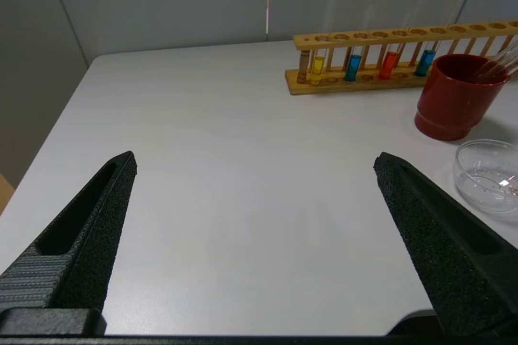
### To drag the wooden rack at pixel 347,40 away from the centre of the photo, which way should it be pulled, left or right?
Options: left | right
right

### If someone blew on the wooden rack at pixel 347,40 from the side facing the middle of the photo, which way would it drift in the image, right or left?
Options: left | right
right

